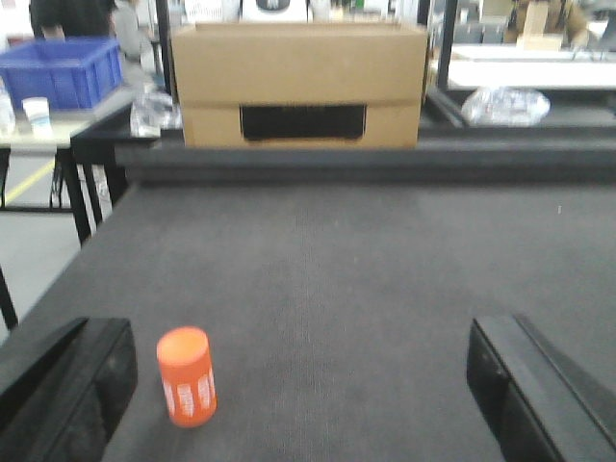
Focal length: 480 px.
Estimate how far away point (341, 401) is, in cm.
47.6
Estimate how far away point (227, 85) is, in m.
0.873
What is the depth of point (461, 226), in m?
0.794
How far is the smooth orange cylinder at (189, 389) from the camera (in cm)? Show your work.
Actual span ≈ 9.2 cm
Edge pixels: (179, 327), (195, 426)
Apparent span = √((195 - 179)² + (426 - 327)²) = 100 px
Distance = focal length × actual span / apparent span = 480 × 9.2 / 100 = 44.2 cm
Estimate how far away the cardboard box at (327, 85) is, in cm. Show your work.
Actual span ≈ 45.4 cm
Edge pixels: (177, 85), (423, 85)
Apparent span = 423 - 177 = 246 px
Distance = focal length × actual span / apparent span = 480 × 45.4 / 246 = 88.6 cm
